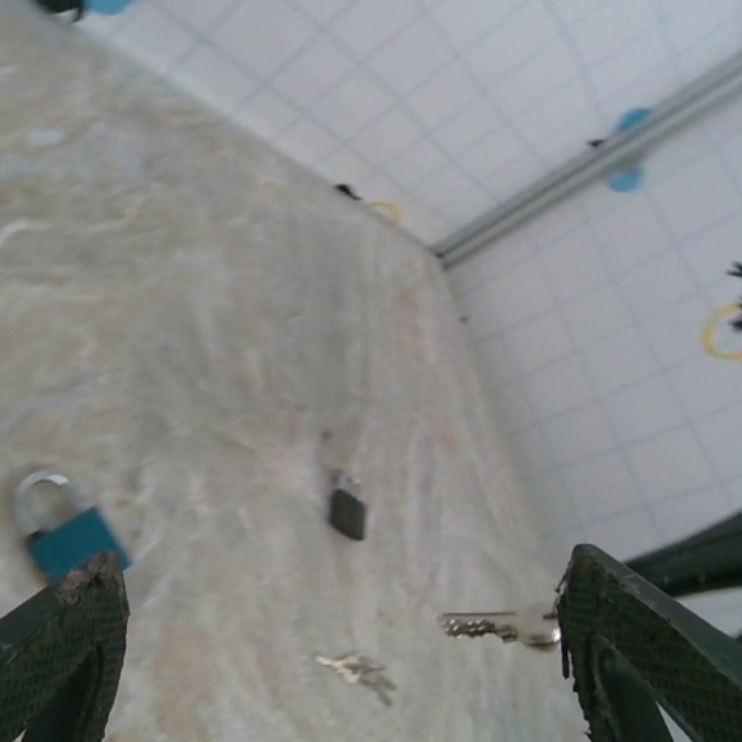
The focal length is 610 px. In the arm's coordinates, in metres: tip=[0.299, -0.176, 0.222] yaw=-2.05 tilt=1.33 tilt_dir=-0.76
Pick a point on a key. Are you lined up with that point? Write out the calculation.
Key: pixel (348, 512)
Where the gripper would land if lowered vertically: left of the image
Gap right in the image ≈ 0.239 m
Gap up in the image ≈ 0.183 m
Image right, in the arm's axes = (cos(yaw), sin(yaw)) = (cos(-2.05), sin(-2.05)) = (-0.461, -0.887)
Image up, in the arm's axes = (-sin(yaw), cos(yaw)) = (0.887, -0.461)
Move = gap right × image right + gap up × image up = 0.239 × (-0.461, -0.887) + 0.183 × (0.887, -0.461) = (0.052, -0.296) m
Target = tip + move = (0.299, -0.176) + (0.052, -0.296) = (0.351, -0.472) m
Distance to move = √(0.052² + (-0.296)²) = 0.301 m
Lined up (within 0.02 m)? 0.301 ≥ 0.02, so no
